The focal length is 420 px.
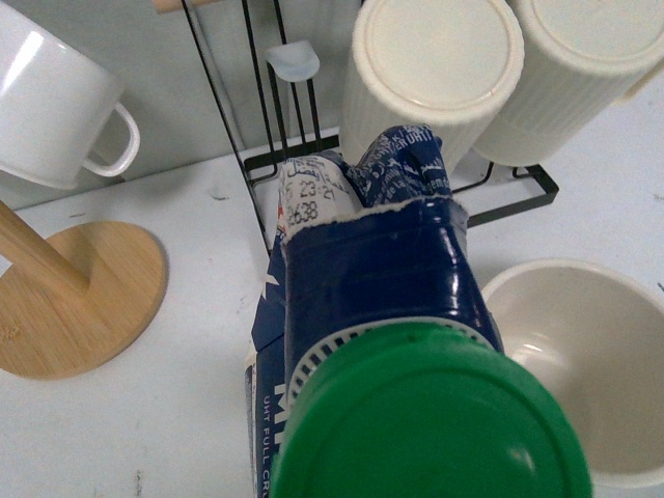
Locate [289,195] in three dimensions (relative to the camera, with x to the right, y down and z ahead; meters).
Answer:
(-0.007, -0.010, 0.071)

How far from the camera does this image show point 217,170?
0.375 meters

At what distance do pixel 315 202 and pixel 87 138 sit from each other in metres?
0.211

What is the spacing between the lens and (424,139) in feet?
0.228

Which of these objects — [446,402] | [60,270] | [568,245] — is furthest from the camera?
[568,245]

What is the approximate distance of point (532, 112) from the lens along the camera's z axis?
216mm

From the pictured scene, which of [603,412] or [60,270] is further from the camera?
[60,270]

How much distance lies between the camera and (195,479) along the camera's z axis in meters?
0.232

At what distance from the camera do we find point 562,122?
0.737 feet

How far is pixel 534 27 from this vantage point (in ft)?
0.612

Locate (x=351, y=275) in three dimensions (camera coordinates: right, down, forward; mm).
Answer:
(3, 3, 64)

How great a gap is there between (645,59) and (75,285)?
0.350 meters

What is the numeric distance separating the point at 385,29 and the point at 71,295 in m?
0.261

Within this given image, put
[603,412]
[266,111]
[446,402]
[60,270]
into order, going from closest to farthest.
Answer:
[446,402], [603,412], [60,270], [266,111]

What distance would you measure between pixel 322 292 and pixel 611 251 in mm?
309

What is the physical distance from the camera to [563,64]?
18.6 cm

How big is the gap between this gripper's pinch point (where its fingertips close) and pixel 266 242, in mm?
229

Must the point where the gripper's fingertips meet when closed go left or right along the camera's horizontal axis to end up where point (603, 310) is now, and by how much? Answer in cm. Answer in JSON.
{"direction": "right", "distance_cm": 12.4}

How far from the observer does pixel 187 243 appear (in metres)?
0.330

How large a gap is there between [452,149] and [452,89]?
34mm

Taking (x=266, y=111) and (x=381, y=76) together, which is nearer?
(x=381, y=76)

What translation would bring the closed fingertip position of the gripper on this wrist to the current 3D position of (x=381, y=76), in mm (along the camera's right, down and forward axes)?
(12, -97, 73)

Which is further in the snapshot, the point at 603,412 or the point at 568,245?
the point at 568,245

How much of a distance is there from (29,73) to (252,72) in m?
0.154

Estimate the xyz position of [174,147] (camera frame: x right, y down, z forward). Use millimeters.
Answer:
(-135, -93, 355)

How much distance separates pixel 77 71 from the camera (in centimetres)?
20.1

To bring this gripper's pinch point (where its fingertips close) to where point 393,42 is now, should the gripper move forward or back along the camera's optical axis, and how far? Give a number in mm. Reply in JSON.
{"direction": "forward", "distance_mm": 75}
